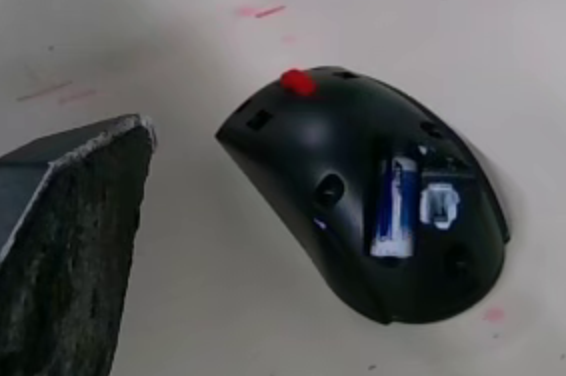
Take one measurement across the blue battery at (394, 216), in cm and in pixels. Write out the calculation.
Actual span: about 3.0 cm
Edges: (391, 256), (401, 156)
Apparent span = sqrt((401 - 391)^2 + (256 - 156)^2) = 100 px
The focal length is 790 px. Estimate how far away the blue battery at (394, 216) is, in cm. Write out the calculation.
Distance from the camera = focal length * actual span / apparent span = 790 * 3.0 / 100 = 23.7 cm
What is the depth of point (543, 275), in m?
0.233
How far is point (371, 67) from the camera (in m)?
0.310
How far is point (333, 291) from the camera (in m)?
0.233
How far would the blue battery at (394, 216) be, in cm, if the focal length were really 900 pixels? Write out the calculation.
Distance from the camera = focal length * actual span / apparent span = 900 * 3.0 / 100 = 27.0 cm
